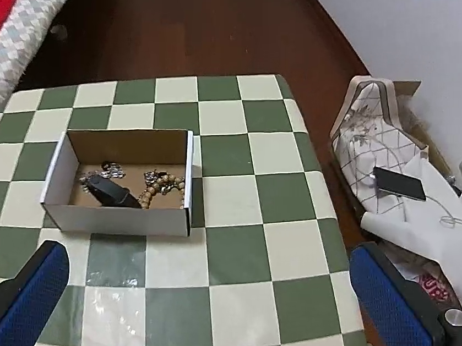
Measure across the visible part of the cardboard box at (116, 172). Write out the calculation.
Physical size ≈ 14.0 cm
Endpoints: (115, 234), (117, 130)
Apparent size = sqrt((117 - 115)^2 + (234 - 130)^2) = 104 px
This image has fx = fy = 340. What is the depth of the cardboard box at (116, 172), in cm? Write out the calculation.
Distance from the camera = focal length * physical size / apparent size = 340 * 14.0 / 104 = 45.8 cm
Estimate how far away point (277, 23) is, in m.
1.672
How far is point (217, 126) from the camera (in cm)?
55.3
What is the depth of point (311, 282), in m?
0.383
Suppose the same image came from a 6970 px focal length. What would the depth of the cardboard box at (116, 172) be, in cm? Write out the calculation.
Distance from the camera = focal length * physical size / apparent size = 6970 * 14.0 / 104 = 938.3 cm
